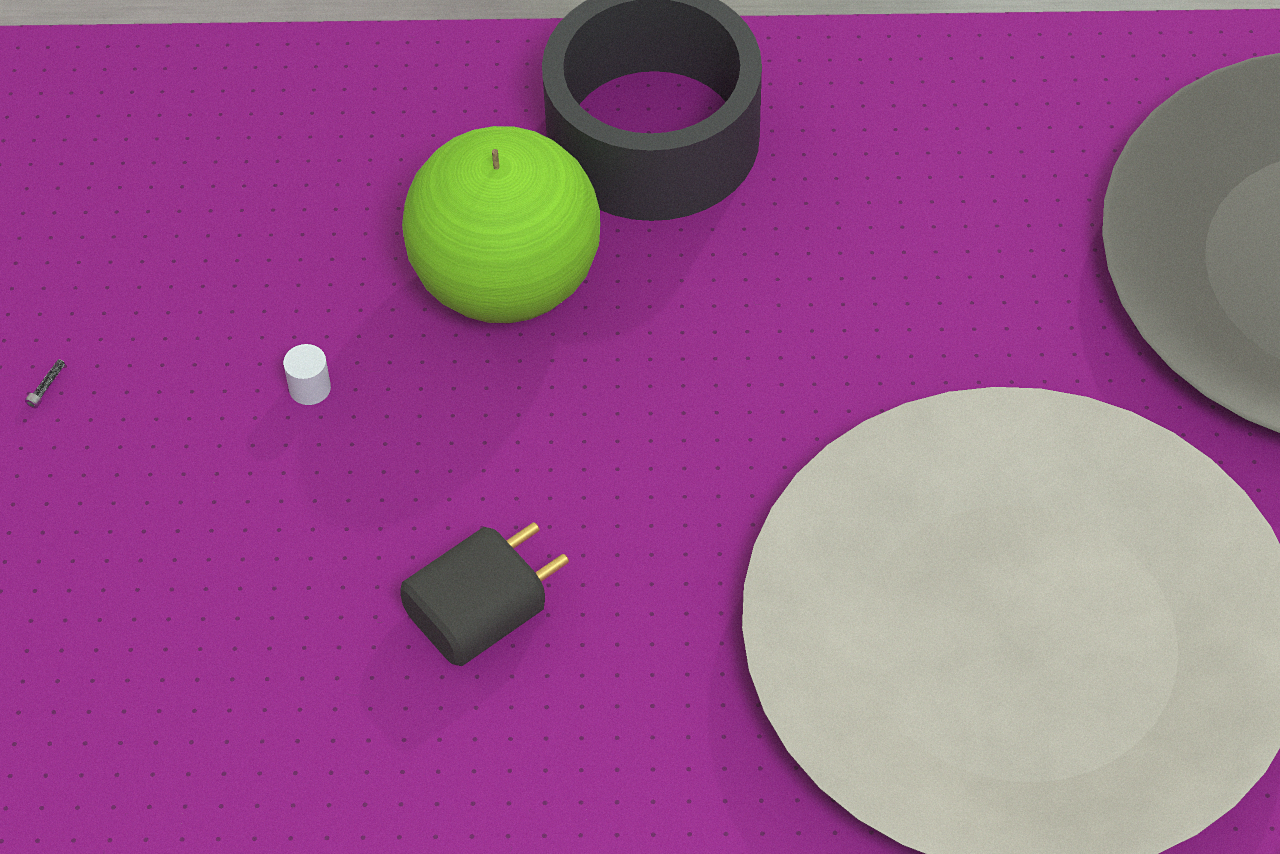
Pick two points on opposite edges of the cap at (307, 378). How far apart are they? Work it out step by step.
Physical size ≈ 2.4 cm
Opposite edges: (301, 345), (313, 403)
Size in pixels = sqrt((313 - 301)^2 + (403 - 345)^2) = 59 px
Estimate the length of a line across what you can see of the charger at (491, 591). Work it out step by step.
Physical size ≈ 4.0 cm
Opposite edges: (458, 544), (516, 627)
Size in pixels = sqrt((516 - 458)^2 + (627 - 544)^2) = 101 px
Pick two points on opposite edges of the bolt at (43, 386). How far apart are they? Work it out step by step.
Physical size ≈ 2.4 cm
Opposite edges: (29, 405), (62, 361)
Size in pixels = sqrt((62 - 29)^2 + (405 - 361)^2) = 55 px
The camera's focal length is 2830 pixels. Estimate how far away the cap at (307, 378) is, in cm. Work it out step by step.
Distance from the camera = focal length * physical size / size in pixels = 2830 * 2.4 / 59 = 115.1 cm
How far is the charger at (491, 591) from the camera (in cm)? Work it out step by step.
Distance from the camera = focal length * physical size / size in pixels = 2830 * 4.0 / 101 = 112.1 cm
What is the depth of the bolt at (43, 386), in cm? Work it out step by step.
Distance from the camera = focal length * physical size / size in pixels = 2830 * 2.4 / 55 = 123.5 cm
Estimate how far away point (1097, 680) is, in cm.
109.3
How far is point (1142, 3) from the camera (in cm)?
239.8
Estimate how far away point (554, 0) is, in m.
2.41
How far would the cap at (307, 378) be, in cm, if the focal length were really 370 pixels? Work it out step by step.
Distance from the camera = focal length * physical size / size in pixels = 370 * 2.4 / 59 = 15.1 cm
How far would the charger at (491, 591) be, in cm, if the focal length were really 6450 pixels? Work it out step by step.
Distance from the camera = focal length * physical size / size in pixels = 6450 * 4.0 / 101 = 255.4 cm
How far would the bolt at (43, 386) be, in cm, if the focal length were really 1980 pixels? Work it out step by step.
Distance from the camera = focal length * physical size / size in pixels = 1980 * 2.4 / 55 = 86.4 cm
